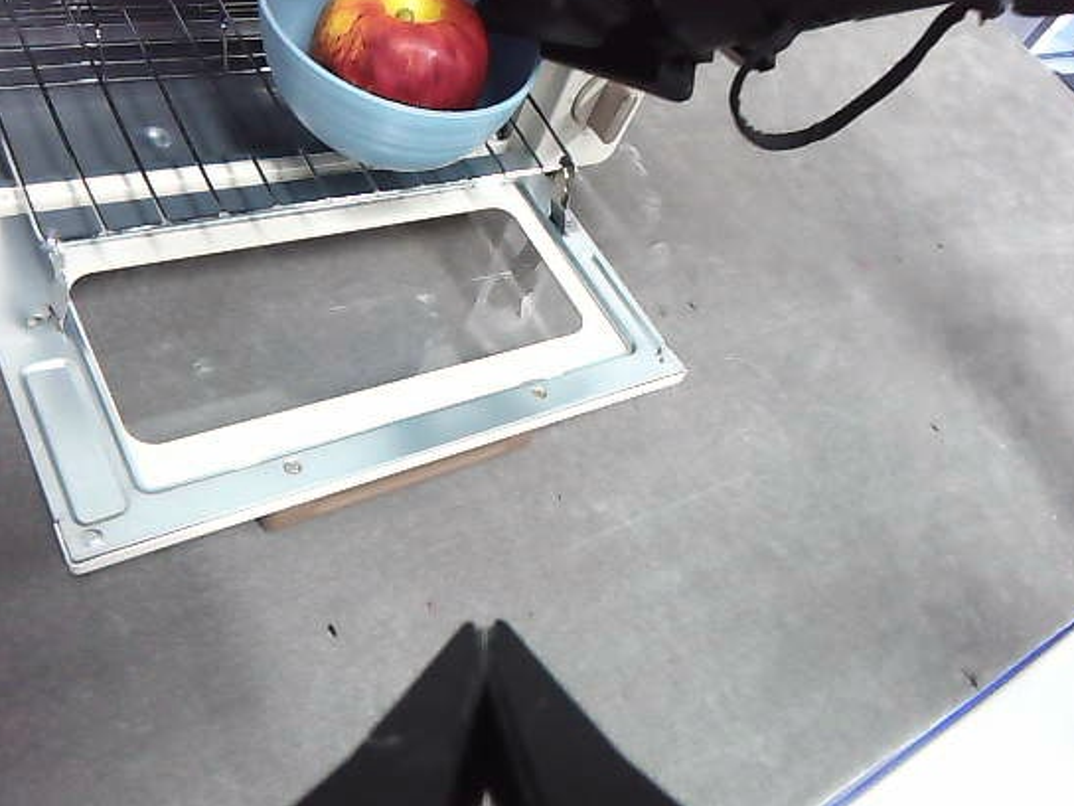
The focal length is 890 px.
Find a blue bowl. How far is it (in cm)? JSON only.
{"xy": [385, 133], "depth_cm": 36.2}
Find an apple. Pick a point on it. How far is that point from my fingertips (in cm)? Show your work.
Where the fingertips would meet: pixel (493, 644), depth ≈ 12.3 cm
Apple: pixel (399, 34), depth ≈ 35.5 cm
Forward = object depth − fingertip depth = 35.5 − 12.3 = 23.2 cm
Right of the fingertips ≈ -3.5 cm
Down from the fingertips ≈ -18.6 cm
Distance = √(forward² + right² + down²) = √(23.2² + (-3.5)² + (-18.6)²) = 29.9 cm
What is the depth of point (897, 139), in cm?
74.3
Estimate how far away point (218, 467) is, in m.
0.34
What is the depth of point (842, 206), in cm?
66.1
